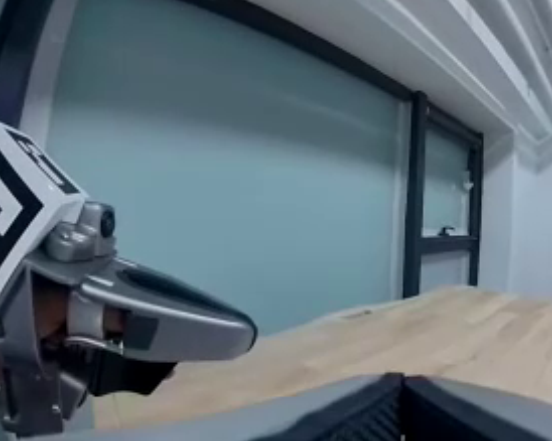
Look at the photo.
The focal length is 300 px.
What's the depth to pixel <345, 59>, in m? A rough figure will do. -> 1.28m, roughly.
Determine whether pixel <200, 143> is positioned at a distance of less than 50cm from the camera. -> no
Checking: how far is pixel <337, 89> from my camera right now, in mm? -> 1349mm from the camera.
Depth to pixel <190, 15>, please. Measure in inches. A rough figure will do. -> 40in.
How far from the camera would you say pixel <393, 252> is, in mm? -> Roughly 1608mm from the viewpoint.
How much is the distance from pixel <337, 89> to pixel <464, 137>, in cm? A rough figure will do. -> Roughly 117cm in a straight line.
